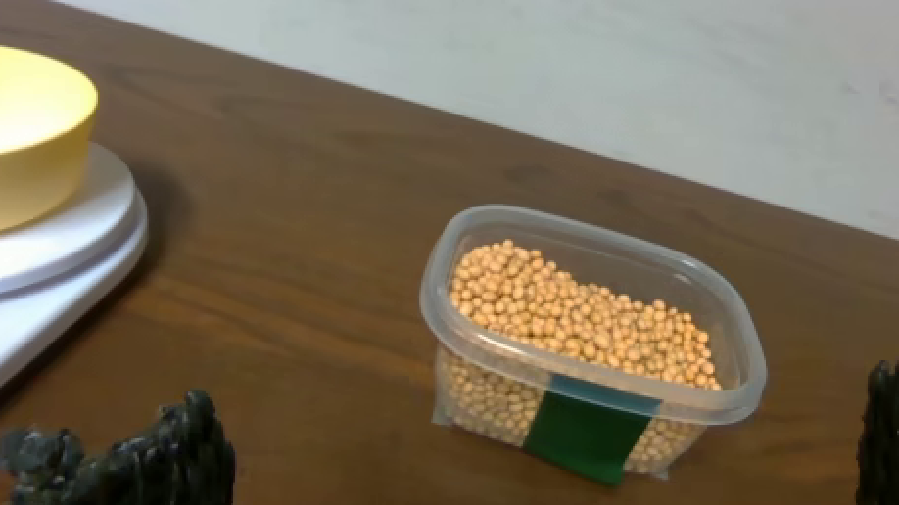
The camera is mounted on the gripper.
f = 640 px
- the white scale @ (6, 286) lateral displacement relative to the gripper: Left: 218 mm
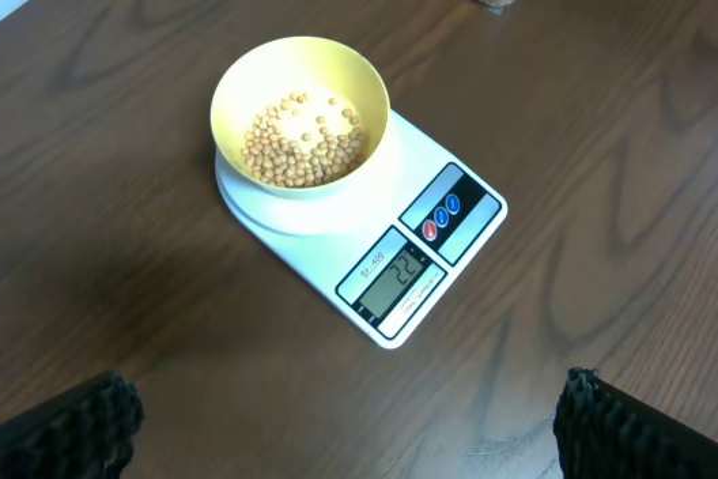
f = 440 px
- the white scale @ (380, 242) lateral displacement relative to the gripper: Right: 22 mm
